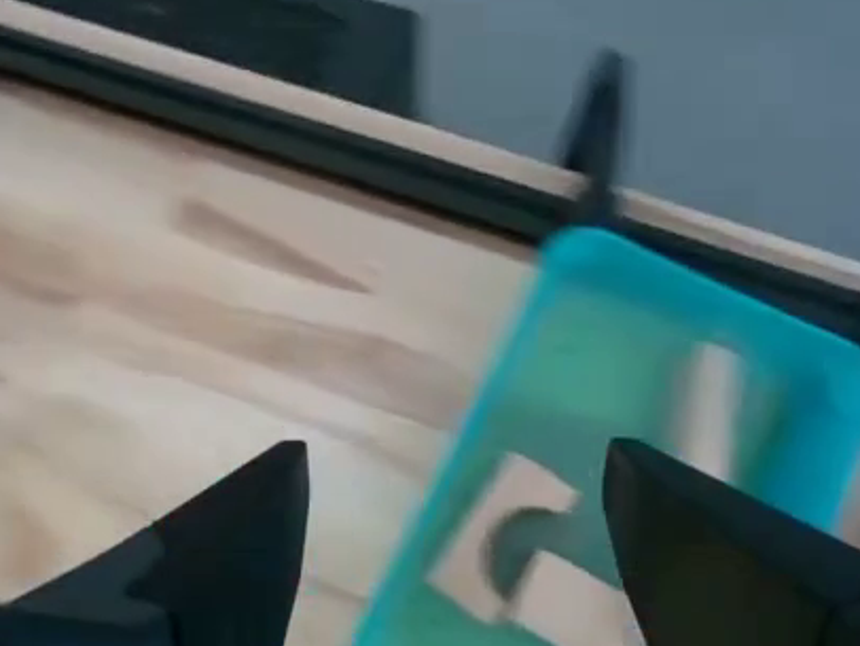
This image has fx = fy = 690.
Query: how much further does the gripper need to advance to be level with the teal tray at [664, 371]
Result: 7.5 inches or so.
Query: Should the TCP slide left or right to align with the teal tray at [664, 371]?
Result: I'd say right.
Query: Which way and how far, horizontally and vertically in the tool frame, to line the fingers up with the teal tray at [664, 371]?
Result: Shift 4.4 inches right and 2.3 inches down.
